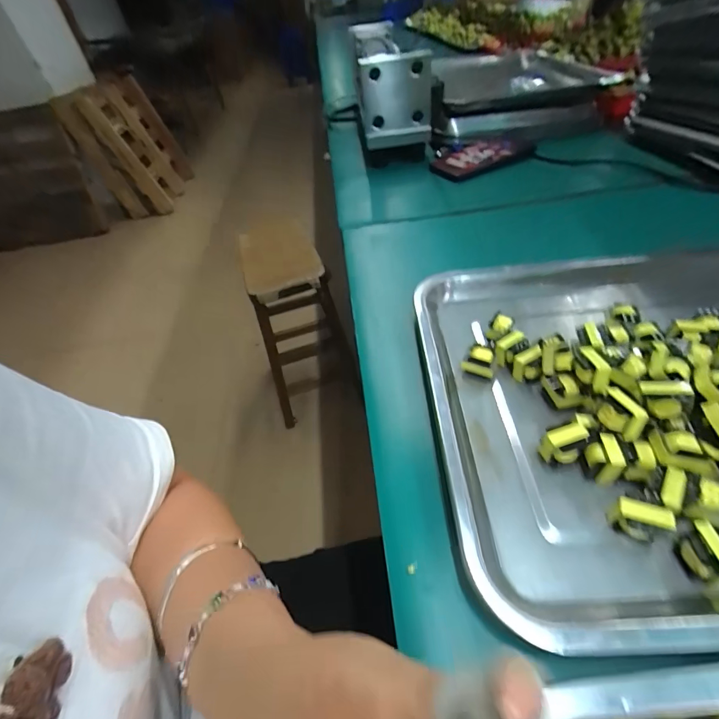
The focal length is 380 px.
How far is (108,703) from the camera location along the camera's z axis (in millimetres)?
164

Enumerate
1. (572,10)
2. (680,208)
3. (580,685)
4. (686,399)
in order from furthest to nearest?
1. (572,10)
2. (680,208)
3. (686,399)
4. (580,685)

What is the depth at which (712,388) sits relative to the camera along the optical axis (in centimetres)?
22.7

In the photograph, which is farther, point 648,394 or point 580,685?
point 648,394

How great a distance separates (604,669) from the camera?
158mm

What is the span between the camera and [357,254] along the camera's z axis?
45.6 centimetres

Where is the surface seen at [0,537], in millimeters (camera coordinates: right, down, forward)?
(-149, 74, 159)

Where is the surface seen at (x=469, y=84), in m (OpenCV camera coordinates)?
(0.245, -0.612, 0.850)

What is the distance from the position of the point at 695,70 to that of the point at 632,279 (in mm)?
317

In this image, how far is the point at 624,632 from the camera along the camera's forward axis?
0.551ft

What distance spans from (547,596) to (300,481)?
1211 mm

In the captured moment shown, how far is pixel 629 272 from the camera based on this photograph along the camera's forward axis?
348 millimetres

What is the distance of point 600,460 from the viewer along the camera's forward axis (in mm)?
222

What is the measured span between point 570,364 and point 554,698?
183 mm

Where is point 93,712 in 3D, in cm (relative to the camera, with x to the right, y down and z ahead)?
(-11.0, 14.6, 15.9)

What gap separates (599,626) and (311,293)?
1228 mm

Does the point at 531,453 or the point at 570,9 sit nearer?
the point at 531,453

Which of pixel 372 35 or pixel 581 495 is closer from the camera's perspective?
pixel 581 495

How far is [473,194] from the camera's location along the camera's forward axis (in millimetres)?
520

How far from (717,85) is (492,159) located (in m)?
0.252

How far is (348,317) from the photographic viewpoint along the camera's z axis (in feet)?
4.613

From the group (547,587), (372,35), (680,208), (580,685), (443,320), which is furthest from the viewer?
(372,35)

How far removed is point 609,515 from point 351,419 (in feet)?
3.600
